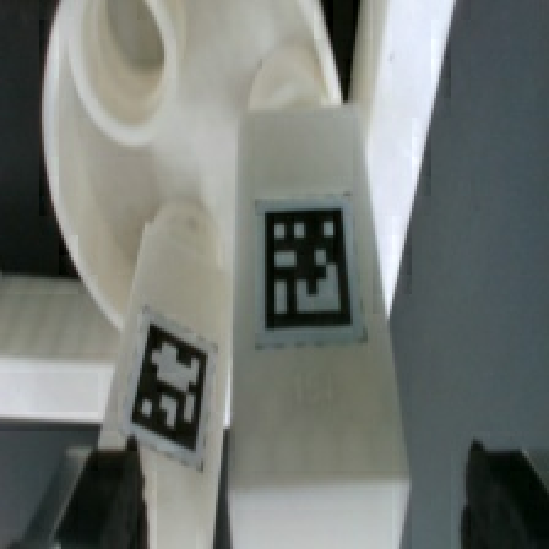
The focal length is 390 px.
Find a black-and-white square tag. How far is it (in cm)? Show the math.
Position in the image: (307, 278)
Edge pixels: (259, 273), (357, 268)
Span in the image = √((357 - 259)² + (273 - 268)²) = 98 px
Real span ≈ 2.4 cm
Depth = focal length · real span / span in the image = 390 · 2.4 / 98 = 9.6 cm
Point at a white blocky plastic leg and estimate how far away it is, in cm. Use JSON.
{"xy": [319, 459], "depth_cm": 7.8}
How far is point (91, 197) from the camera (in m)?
0.146
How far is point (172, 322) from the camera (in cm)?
13.1
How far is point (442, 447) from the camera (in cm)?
23.9
